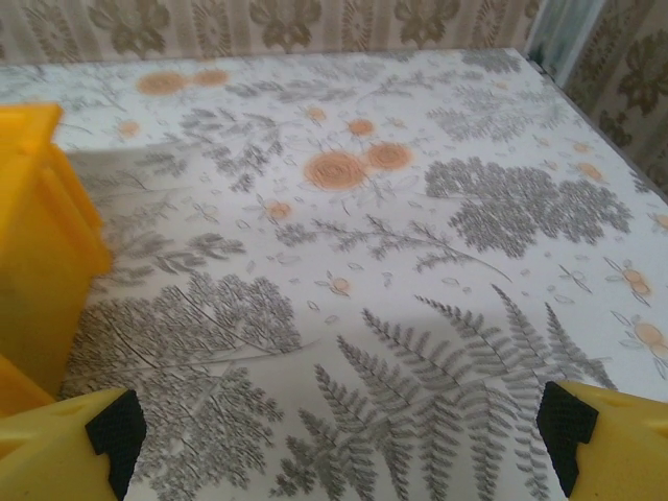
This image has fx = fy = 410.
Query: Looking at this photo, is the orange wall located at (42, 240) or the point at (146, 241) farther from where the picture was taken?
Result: point at (146, 241)
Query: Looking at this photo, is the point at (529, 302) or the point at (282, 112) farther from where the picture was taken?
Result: point at (282, 112)
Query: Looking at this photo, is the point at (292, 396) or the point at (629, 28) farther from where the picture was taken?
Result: point at (629, 28)
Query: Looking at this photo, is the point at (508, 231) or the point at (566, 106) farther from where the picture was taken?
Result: point at (566, 106)
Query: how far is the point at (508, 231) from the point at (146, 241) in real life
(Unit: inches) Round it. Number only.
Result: 8
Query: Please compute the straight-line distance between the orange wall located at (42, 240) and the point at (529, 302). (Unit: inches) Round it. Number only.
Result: 9
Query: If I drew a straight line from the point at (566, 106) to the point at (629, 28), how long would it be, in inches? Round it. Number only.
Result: 4
